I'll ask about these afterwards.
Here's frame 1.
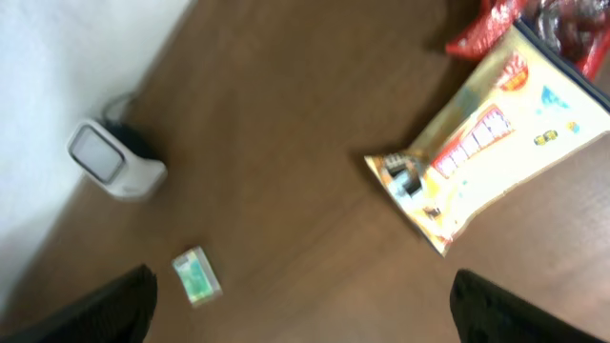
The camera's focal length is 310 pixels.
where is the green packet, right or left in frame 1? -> left
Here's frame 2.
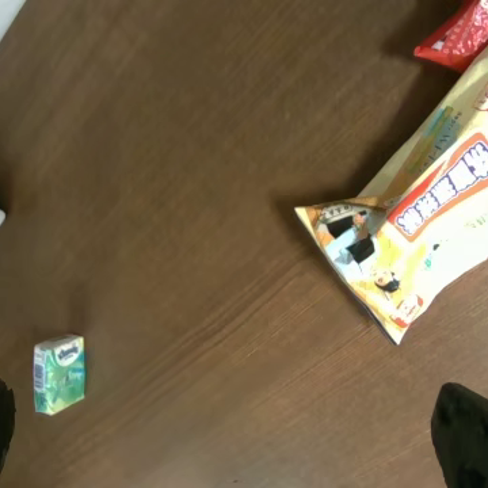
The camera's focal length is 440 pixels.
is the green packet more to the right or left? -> left
